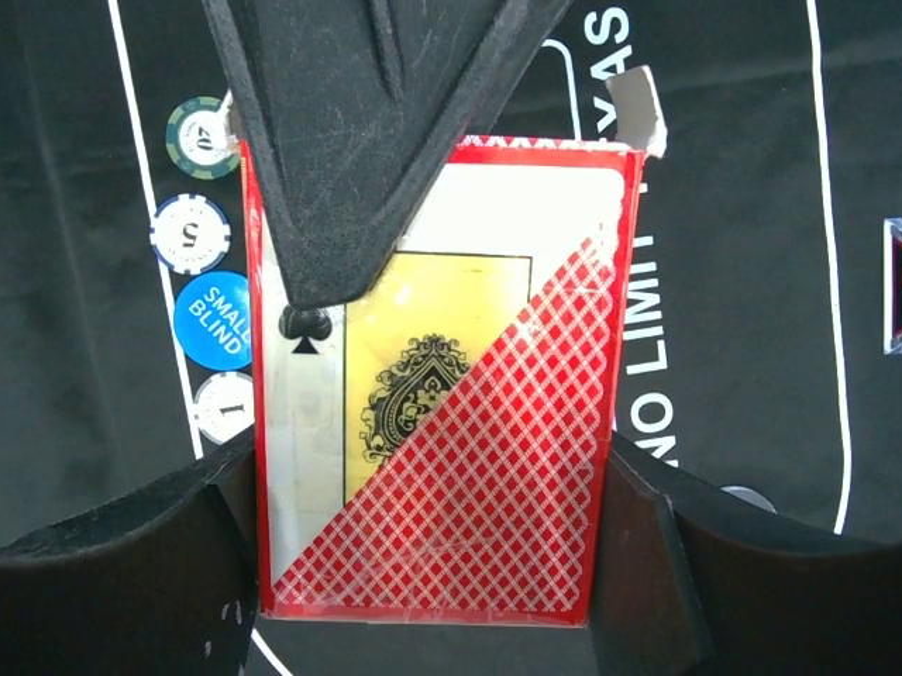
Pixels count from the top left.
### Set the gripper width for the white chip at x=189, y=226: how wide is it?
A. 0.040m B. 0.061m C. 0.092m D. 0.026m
A

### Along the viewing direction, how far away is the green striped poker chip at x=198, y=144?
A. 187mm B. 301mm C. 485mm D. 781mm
B

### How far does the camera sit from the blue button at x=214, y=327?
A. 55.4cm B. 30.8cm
B

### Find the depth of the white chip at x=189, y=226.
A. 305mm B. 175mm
A

